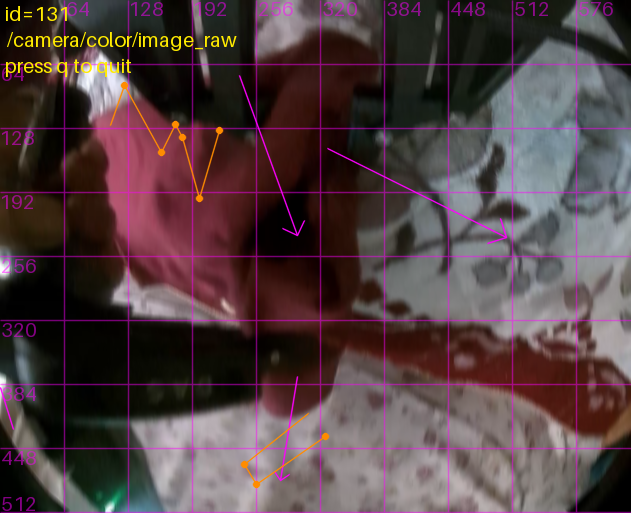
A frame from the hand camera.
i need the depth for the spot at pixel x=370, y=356 28.8 centimeters
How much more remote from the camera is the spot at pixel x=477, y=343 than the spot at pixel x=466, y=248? 4.7 centimeters
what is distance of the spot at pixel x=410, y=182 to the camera 12.5 centimeters
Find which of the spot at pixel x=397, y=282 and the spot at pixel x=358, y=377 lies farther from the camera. The spot at pixel x=358, y=377
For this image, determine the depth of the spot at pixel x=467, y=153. 10.2 centimeters
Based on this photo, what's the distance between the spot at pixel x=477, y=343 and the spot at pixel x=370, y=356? 14.4 centimeters
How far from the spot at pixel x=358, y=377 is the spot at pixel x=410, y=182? 25.2 centimeters
